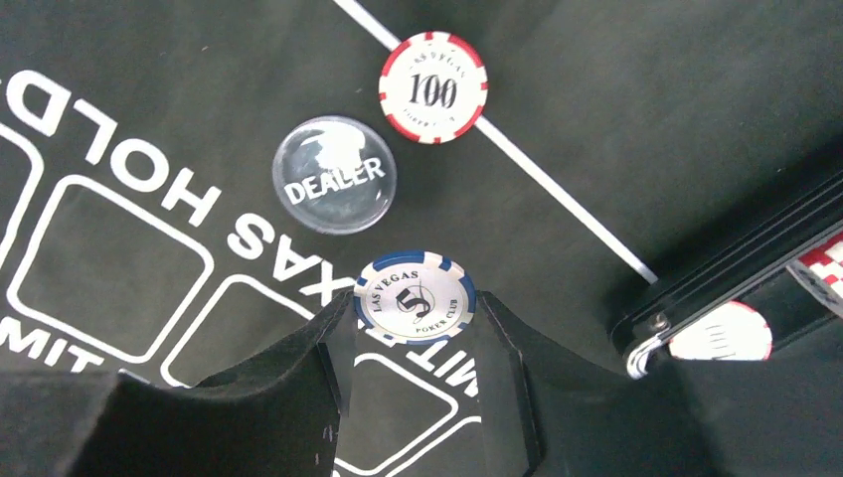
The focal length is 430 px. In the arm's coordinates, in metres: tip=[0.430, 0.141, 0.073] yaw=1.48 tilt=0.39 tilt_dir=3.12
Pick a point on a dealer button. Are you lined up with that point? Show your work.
Dealer button: pixel (335, 176)
Going straight down, the gripper lands at: (416, 298)
Error right in the image ≈ -0.034 m
Error up in the image ≈ 0.028 m
Image right, in the arm's axes = (cos(yaw), sin(yaw)) = (cos(1.48), sin(1.48)) = (0.091, 0.996)
Image up, in the arm's axes = (-sin(yaw), cos(yaw)) = (-0.996, 0.091)
Move = error right × image right + error up × image up = -0.034 × (0.091, 0.996) + 0.028 × (-0.996, 0.091) = (-0.031, -0.031) m
New position = tip + move = (0.430, 0.141) + (-0.031, -0.031) = (0.399, 0.110) m
Length of the move = √((-0.031)² + (-0.031)²) = 0.044 m
Lined up (within 0.02 m)? 0.044 ≥ 0.02, so no
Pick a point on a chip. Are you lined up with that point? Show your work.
Chip: pixel (434, 84)
Going straight down, the gripper lands at: (416, 298)
Error right in the image ≈ 0.006 m
Error up in the image ≈ 0.064 m
Image right, in the arm's axes = (cos(yaw), sin(yaw)) = (cos(1.48), sin(1.48)) = (0.091, 0.996)
Image up, in the arm's axes = (-sin(yaw), cos(yaw)) = (-0.996, 0.091)
Move = error right × image right + error up × image up = 0.006 × (0.091, 0.996) + 0.064 × (-0.996, 0.091) = (-0.063, 0.012) m
New position = tip + move = (0.430, 0.141) + (-0.063, 0.012) = (0.367, 0.153) m
Length of the move = √((-0.063)² + 0.012²) = 0.064 m
Lined up (within 0.02 m)? 0.064 ≥ 0.02, so no
